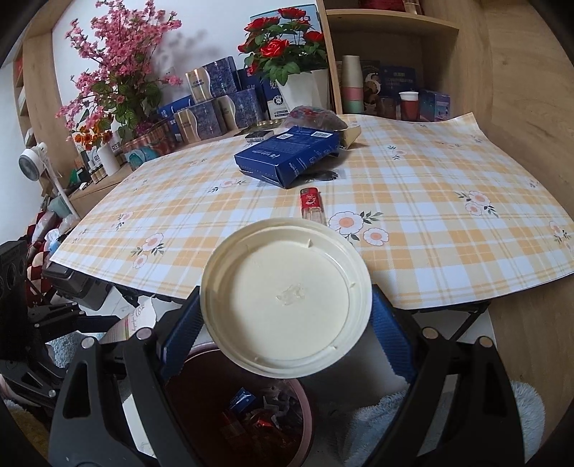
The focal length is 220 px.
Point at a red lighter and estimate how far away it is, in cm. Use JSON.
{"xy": [311, 202], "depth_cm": 26.4}
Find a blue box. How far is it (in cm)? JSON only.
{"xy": [287, 158], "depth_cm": 30.3}
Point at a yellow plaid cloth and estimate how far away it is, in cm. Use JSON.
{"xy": [412, 200], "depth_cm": 24.8}
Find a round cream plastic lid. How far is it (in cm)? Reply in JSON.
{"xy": [287, 301], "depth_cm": 11.3}
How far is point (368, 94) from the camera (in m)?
0.67
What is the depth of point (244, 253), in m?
0.13
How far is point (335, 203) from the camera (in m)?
0.27
